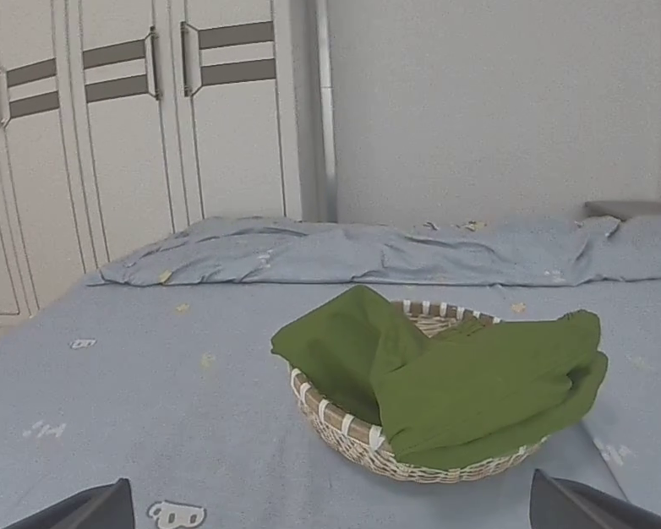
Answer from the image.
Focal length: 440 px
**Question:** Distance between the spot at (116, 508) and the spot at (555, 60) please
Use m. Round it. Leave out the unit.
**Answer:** 2.1

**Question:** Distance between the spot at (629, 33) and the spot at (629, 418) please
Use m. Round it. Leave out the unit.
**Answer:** 2.0

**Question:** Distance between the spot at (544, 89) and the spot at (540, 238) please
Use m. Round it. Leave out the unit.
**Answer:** 1.1

